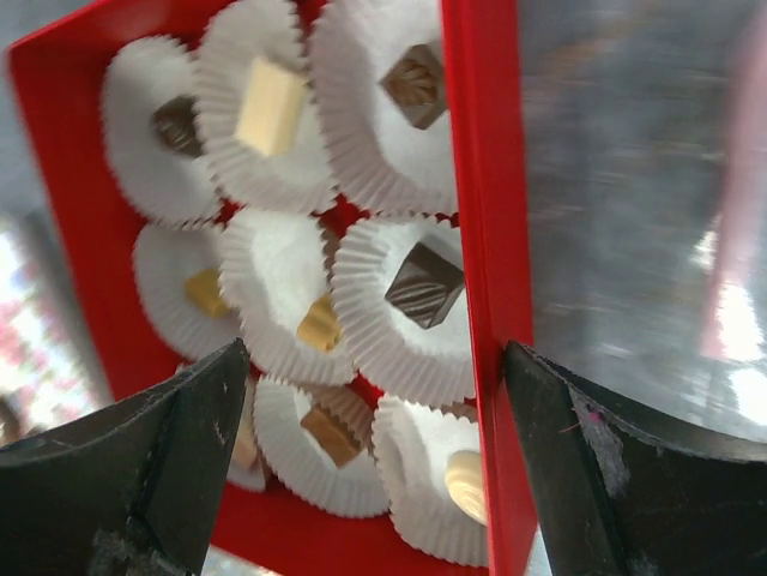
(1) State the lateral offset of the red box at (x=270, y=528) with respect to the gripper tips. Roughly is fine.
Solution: 0.06 metres left
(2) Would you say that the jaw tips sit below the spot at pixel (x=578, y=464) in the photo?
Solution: no
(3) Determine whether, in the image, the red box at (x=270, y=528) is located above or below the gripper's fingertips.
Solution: below
